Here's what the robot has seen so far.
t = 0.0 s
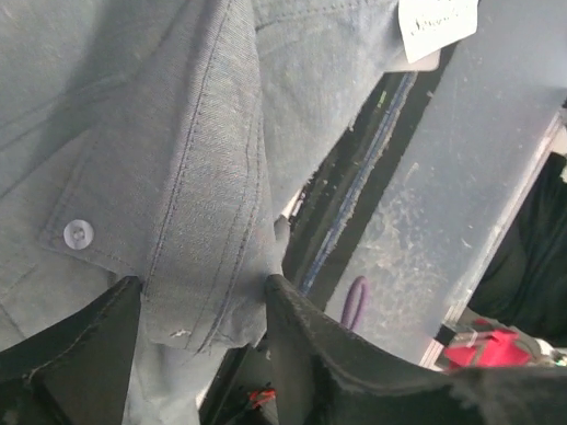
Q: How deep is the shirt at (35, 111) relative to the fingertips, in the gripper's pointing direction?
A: approx. 4.9 cm
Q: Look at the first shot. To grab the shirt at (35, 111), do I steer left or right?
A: left
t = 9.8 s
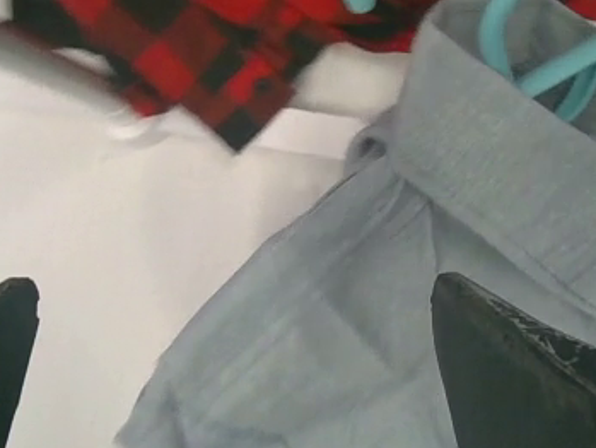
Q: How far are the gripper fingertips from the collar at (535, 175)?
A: approx. 10.5 cm
